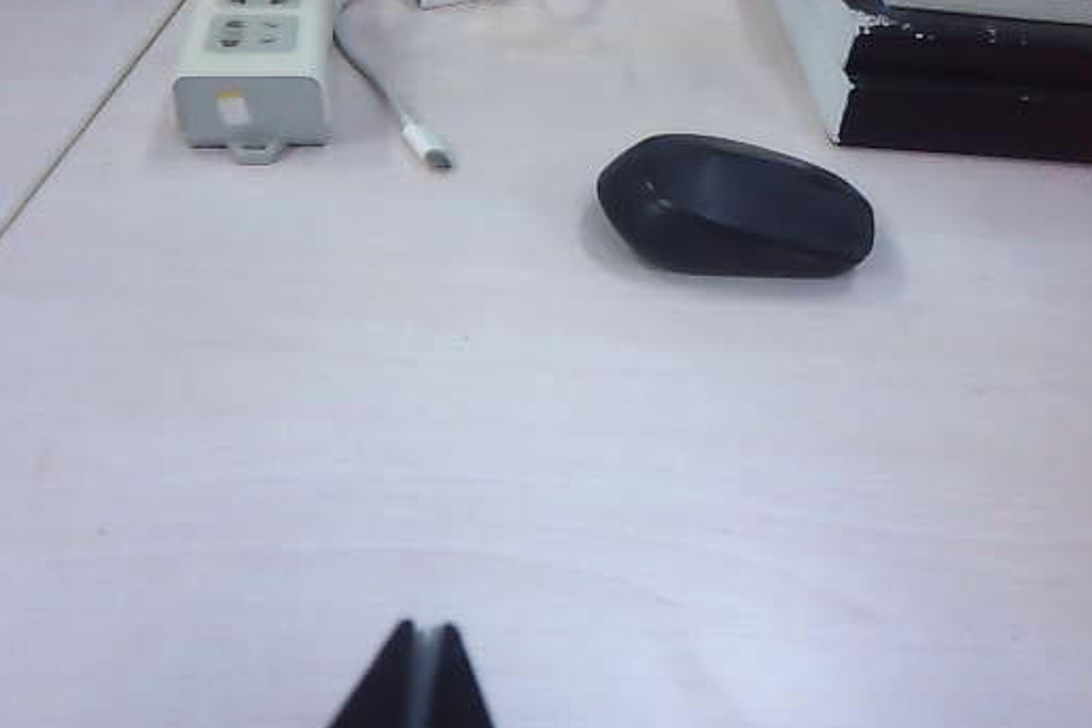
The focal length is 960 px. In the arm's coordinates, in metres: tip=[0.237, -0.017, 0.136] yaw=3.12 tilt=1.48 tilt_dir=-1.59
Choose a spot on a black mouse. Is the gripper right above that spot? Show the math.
Black mouse: at (736, 204)
Spot straight below the gripper: below the picture
Gap right in the picture ≈ 0.081 m
Gap up in the picture ≈ 0.219 m
Picture right, in the arm's axes = (cos(yaw), sin(yaw)) = (cos(3.12), sin(3.12)) = (-1.000, 0.022)
Picture up, in the arm's axes = (-sin(yaw), cos(yaw)) = (-0.022, -1.000)
Move = gap right × picture right + gap up × picture up = 0.081 × (-1.000, 0.022) + 0.219 × (-0.022, -1.000) = (-0.086, -0.217) m
New position = tip + move = (0.237, -0.017) + (-0.086, -0.217) = (0.151, -0.234) m
Distance to move = √((-0.086)² + (-0.217)²) = 0.233 m
Lined up (within 0.02 m)? 0.233 ≥ 0.02, so no
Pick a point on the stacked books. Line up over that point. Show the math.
Stacked books: at (980, 62)
Spot straight below the gripper: below the picture
Gap right in the picture ≈ 0.198 m
Gap up in the picture ≈ 0.320 m
Picture right, in the arm's axes = (cos(yaw), sin(yaw)) = (cos(3.12), sin(3.12)) = (-1.000, 0.022)
Picture up, in the arm's axes = (-sin(yaw), cos(yaw)) = (-0.022, -1.000)
Move = gap right × picture right + gap up × picture up = 0.198 × (-1.000, 0.022) + 0.320 × (-0.022, -1.000) = (-0.205, -0.316) m
New position = tip + move = (0.237, -0.017) + (-0.205, -0.316) = (0.032, -0.333) m
Distance to move = √((-0.205)² + (-0.316)²) = 0.377 m
Lined up to begin with (within 0.02 m)? 0.377 ≥ 0.02, so no
